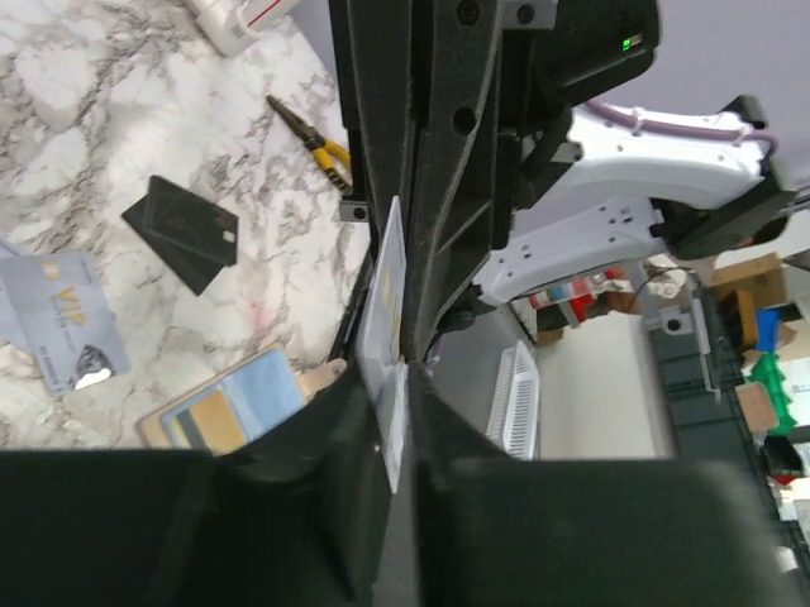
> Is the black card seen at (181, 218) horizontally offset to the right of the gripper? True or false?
False
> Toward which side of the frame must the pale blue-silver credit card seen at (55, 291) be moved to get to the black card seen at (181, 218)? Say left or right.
Right
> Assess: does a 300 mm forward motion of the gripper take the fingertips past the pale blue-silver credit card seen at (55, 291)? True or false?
True
